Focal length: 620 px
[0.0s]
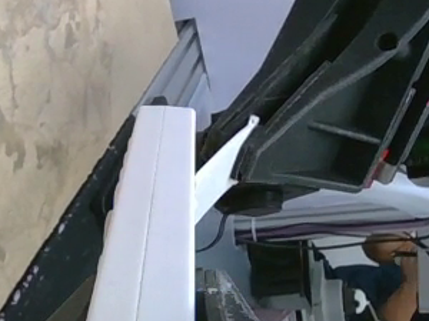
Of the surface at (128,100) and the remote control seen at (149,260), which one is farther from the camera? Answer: The surface at (128,100) is more distant.
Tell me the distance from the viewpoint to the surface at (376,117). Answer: Somewhere near 26.3 cm.
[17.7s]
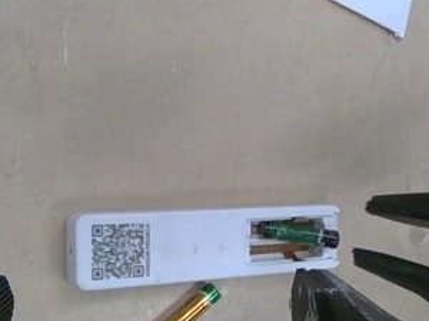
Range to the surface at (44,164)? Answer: The camera is 28.8 cm from the surface at (44,164).
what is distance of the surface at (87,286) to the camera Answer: The camera is 27.4 cm from the surface at (87,286).
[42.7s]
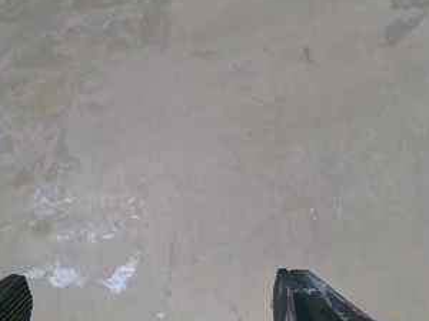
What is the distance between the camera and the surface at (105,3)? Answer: Its depth is about 44.8 cm.
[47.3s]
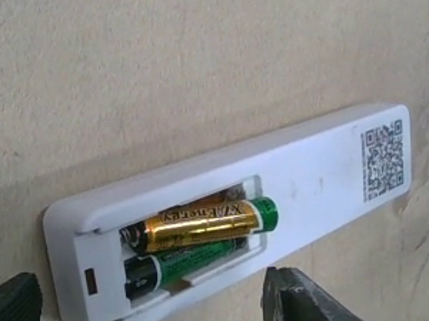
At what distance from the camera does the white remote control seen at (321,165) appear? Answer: It's about 19.9 cm away.
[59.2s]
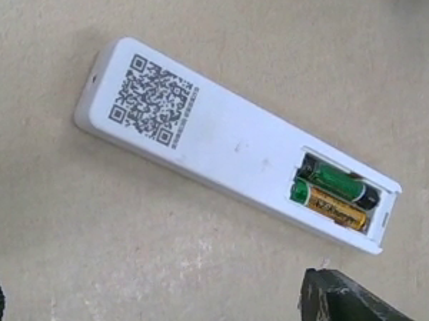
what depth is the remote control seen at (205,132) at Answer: It's about 23.1 cm away.
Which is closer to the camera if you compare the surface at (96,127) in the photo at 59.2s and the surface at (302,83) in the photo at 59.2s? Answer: The surface at (96,127) in the photo at 59.2s is the nearer one.
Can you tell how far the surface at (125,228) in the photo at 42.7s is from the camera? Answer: Estimated at 38.4 cm.
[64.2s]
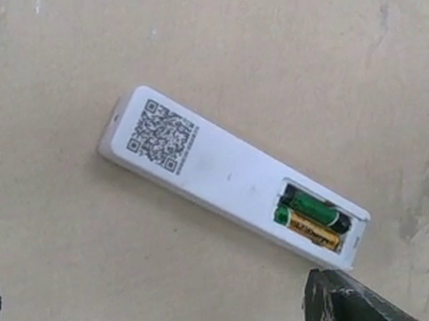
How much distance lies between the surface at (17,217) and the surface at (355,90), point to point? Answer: Best guess: 20.2 cm.
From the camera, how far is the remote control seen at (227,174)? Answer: Maybe 29.2 cm.
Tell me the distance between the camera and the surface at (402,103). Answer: The surface at (402,103) sits about 37.5 cm away.
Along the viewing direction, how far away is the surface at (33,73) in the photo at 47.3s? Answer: Estimated at 14.9 cm.
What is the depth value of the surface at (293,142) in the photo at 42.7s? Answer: That's 39.7 cm.
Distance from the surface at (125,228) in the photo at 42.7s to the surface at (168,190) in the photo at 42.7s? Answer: About 3.7 cm.
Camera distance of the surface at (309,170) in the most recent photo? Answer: 34.1 cm.
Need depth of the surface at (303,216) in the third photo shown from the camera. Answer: 37.9 cm, roughly.
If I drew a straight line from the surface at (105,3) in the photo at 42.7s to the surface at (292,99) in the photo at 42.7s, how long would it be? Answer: Approximately 15.5 cm.
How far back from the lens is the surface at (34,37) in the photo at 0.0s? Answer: About 40.0 cm from the camera.
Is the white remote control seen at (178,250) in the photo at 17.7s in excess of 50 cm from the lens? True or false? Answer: False
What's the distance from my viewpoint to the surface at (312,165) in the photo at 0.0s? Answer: It's roughly 25.4 cm from the lens.
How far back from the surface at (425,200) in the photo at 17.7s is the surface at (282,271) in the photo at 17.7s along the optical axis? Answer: About 9.0 cm.
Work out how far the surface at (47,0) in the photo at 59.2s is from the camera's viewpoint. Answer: Estimated at 22.2 cm.
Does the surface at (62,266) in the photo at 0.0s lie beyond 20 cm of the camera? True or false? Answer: True
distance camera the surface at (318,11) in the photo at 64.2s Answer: 34.8 cm from the camera.
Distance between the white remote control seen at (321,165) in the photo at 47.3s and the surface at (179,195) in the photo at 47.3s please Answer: I'd say 6.0 cm.
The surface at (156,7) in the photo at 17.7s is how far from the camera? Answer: 31.7 cm or so.
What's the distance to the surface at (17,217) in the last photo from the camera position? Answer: 26.7 cm.
